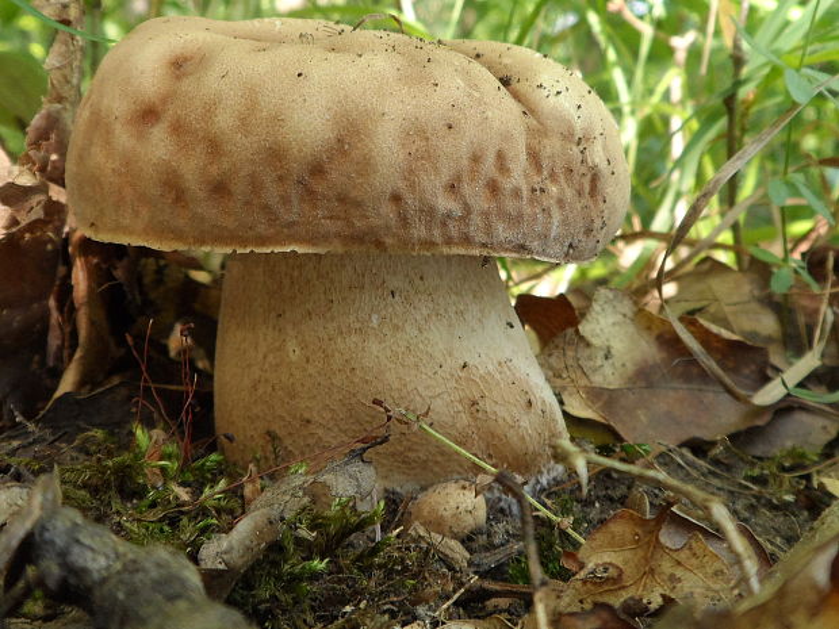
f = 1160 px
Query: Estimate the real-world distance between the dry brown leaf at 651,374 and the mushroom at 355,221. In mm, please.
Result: From the dry brown leaf at 651,374 to the mushroom at 355,221 it is 111 mm.
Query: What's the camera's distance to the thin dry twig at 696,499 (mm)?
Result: The camera sees the thin dry twig at 696,499 at a depth of 197 mm.
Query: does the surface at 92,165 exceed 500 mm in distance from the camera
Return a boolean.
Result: False
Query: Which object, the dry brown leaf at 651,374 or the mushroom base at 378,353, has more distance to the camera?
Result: In terms of distance to the camera, between the dry brown leaf at 651,374 and the mushroom base at 378,353 the larger belongs to the dry brown leaf.
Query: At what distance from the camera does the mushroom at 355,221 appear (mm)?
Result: The distance between the lens and the mushroom at 355,221 is 226 mm.
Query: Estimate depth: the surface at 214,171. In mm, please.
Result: Looking through the camera, the surface at 214,171 is about 226 mm away.
